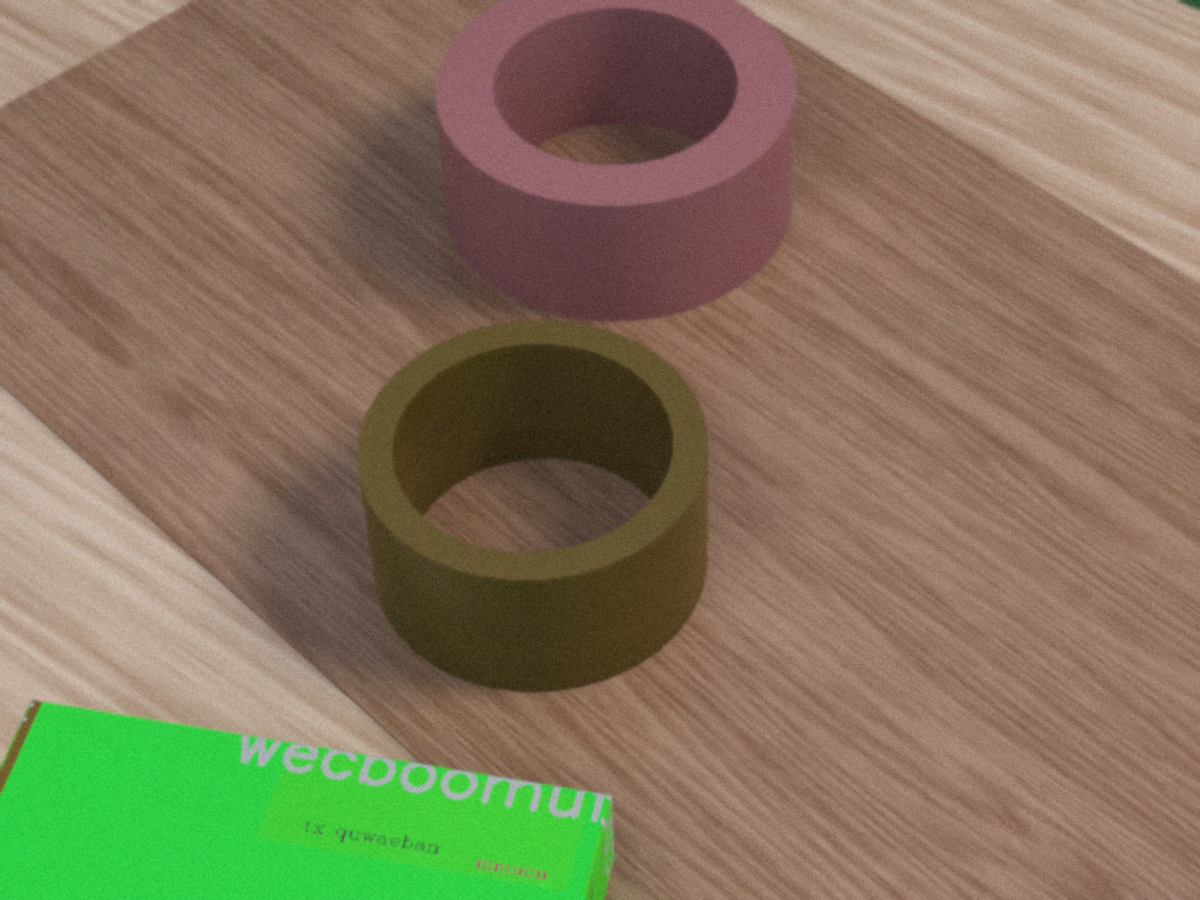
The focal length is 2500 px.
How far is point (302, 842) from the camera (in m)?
0.61
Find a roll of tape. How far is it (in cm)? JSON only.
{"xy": [522, 417], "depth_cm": 72.0}
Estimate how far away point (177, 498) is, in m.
0.73
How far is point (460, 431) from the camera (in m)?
0.71
